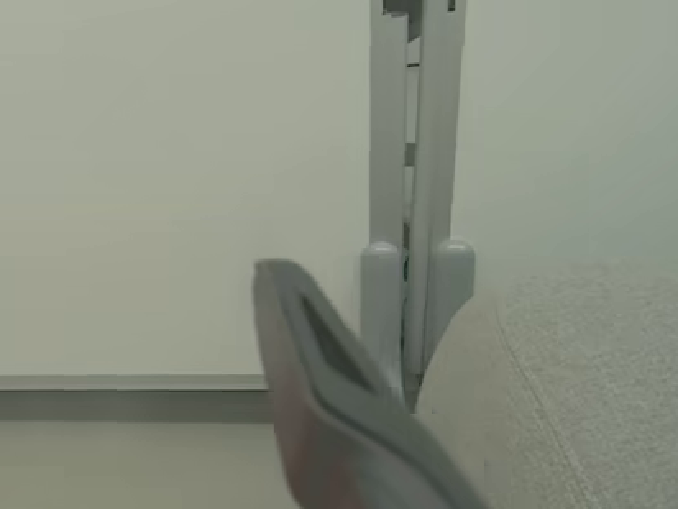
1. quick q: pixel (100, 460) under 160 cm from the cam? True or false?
true
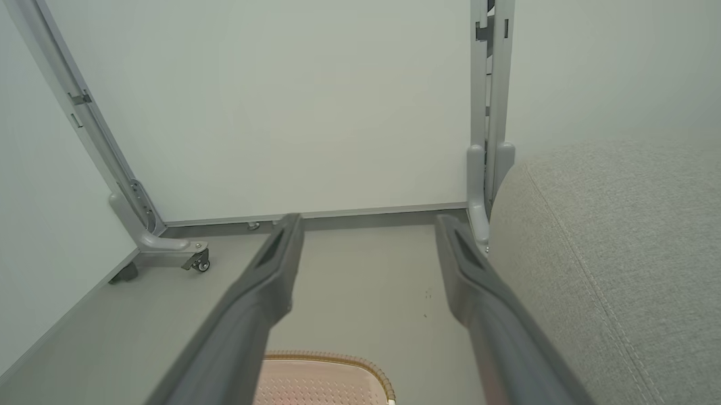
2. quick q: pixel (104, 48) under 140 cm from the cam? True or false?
true
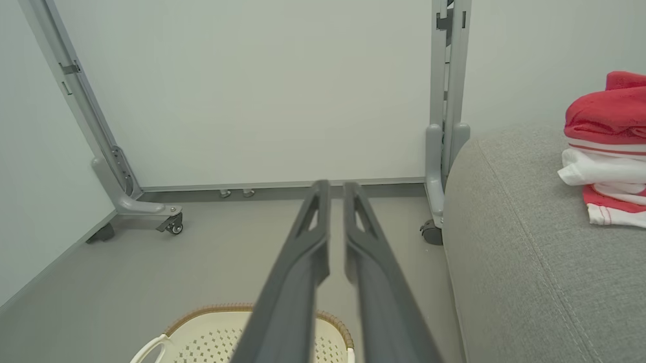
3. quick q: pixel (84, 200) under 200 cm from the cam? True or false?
true
